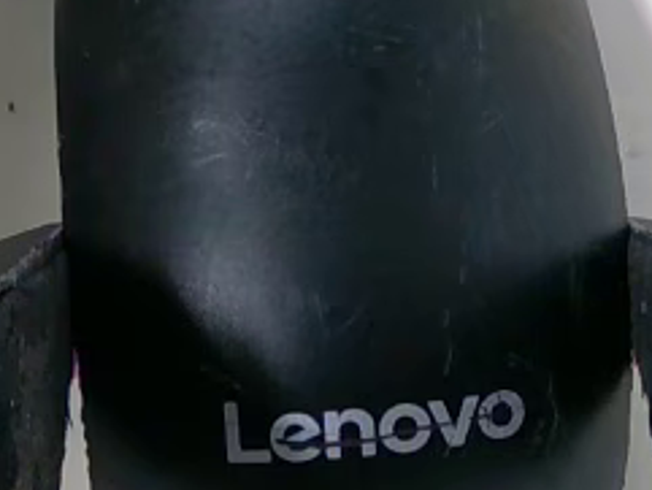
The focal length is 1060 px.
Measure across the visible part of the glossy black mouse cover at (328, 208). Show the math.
Actual size: about 5.2 cm
Edges: (65, 229), (621, 186)
Size in pixels = sqrt((621 - 65)^2 + (229 - 186)^2) = 558 px
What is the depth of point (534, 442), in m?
0.087
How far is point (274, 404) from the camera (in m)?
0.084
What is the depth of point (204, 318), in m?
0.086
